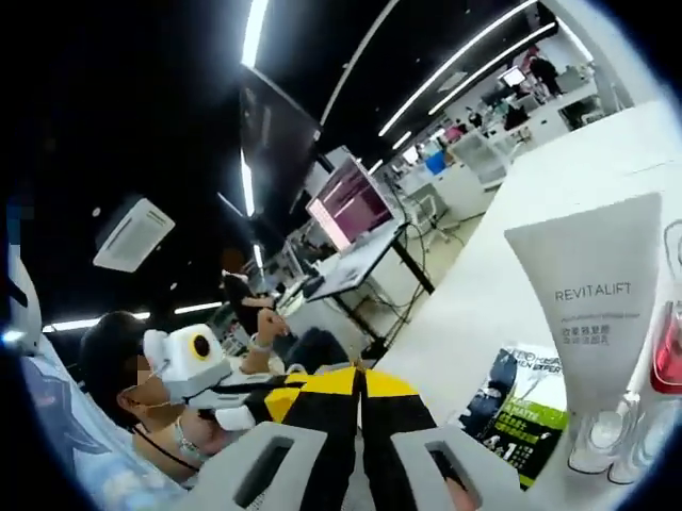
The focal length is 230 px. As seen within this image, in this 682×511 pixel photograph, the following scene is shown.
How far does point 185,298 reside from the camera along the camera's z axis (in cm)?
392.2

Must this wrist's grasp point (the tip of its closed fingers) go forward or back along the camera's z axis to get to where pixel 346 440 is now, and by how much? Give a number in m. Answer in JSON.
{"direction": "back", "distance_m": 0.076}

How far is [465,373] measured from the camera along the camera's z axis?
0.233 metres

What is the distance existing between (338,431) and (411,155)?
5.603 metres

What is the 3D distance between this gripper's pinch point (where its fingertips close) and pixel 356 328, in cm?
173.2

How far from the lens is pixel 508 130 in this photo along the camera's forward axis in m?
1.708

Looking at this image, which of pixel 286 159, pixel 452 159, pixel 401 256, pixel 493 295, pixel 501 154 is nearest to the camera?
pixel 493 295

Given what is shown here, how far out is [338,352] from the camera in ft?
4.927

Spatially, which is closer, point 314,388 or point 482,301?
point 314,388

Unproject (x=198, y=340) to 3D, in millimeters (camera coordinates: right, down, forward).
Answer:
(-151, 72, 171)

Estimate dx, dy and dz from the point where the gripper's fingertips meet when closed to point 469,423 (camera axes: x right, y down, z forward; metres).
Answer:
(0.105, 0.106, 0.039)

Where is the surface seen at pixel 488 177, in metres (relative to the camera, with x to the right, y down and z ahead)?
(1.209, -0.806, 1.670)

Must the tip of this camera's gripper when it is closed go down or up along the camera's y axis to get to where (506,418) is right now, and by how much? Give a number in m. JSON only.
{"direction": "down", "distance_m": 0.087}

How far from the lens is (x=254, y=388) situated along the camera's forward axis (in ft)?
0.580

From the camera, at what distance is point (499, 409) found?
0.500 feet

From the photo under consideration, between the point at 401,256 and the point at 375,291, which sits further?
the point at 375,291

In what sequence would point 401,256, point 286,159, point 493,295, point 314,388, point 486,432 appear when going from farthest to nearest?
point 401,256
point 286,159
point 493,295
point 486,432
point 314,388

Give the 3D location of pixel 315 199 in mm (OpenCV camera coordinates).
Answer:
(-143, -243, 790)

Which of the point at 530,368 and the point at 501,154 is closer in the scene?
the point at 530,368

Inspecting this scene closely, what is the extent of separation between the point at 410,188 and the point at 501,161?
72.08 inches

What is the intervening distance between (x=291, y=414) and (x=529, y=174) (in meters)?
0.848

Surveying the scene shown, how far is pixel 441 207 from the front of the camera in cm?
294.0

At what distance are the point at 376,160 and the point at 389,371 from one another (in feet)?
18.488

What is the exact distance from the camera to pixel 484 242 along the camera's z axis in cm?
46.5

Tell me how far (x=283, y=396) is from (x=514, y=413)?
0.670 ft

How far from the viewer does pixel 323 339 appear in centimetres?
149.2

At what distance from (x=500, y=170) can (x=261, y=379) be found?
2084 mm
